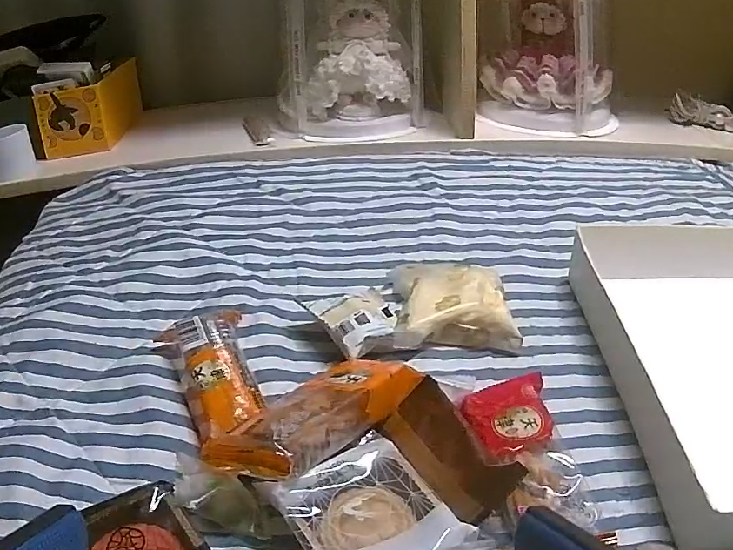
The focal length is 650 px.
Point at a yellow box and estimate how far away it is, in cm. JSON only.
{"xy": [77, 119], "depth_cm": 73.5}
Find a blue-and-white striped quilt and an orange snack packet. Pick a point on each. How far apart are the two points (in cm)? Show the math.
Blue-and-white striped quilt: at (63, 402), depth ≈ 40.2 cm
Orange snack packet: at (334, 406), depth ≈ 34.8 cm
Difference in the image plane ≈ 17.1 cm
Depth difference = 40.2 - 34.8 = 5.4 cm
Straight-line distance = sqrt(difference in the image plane^2 + depth difference^2) = sqrt(17.1^2 + 5.4^2) = 17.9 cm
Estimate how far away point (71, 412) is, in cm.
39.5
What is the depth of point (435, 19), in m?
0.659
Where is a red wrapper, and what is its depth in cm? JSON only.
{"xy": [508, 418], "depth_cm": 36.3}
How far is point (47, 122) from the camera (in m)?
0.735
